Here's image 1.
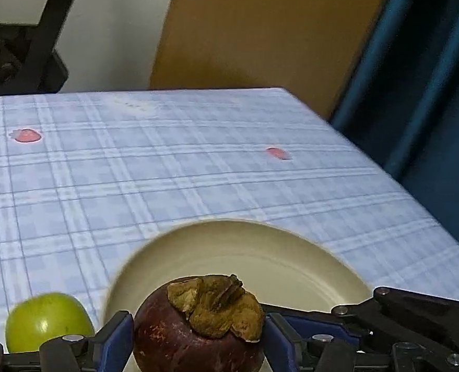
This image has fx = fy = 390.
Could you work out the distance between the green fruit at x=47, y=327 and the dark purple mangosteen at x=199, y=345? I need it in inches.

3 inches

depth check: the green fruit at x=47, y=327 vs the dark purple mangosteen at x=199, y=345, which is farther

the green fruit

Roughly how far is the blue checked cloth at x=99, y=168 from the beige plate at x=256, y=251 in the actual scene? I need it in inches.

6 inches

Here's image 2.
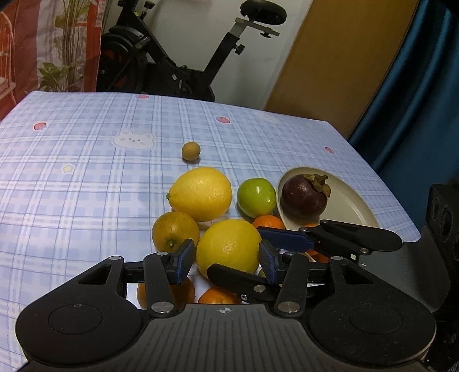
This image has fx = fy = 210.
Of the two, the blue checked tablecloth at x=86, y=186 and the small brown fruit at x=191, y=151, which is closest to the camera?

the blue checked tablecloth

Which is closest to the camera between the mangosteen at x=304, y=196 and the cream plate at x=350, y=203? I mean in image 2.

the mangosteen

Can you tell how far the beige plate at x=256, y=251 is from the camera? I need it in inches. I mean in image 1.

10 inches

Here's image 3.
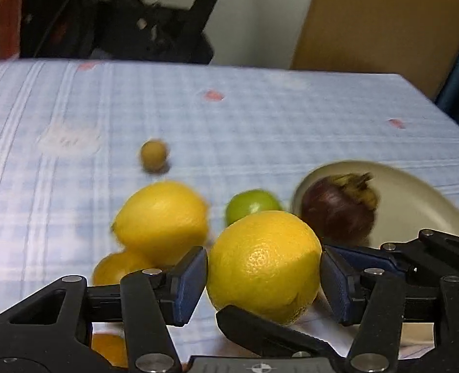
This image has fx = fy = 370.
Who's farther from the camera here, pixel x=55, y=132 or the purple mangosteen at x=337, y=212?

pixel x=55, y=132

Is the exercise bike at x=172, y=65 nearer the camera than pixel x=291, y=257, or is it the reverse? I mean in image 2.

pixel x=291, y=257

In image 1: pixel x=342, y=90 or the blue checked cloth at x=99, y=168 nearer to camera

the blue checked cloth at x=99, y=168

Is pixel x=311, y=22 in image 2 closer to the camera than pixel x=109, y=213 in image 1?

no

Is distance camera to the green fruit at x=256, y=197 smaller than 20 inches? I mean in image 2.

yes

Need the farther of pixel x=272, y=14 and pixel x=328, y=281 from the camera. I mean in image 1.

pixel x=272, y=14

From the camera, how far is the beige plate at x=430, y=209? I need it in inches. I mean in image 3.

13 inches

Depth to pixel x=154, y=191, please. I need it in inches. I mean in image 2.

9 inches

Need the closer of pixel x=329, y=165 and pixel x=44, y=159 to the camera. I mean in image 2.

pixel x=44, y=159

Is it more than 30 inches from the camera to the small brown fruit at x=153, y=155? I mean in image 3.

no

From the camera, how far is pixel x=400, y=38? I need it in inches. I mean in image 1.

22 inches

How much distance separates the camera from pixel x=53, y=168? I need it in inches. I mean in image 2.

8 inches

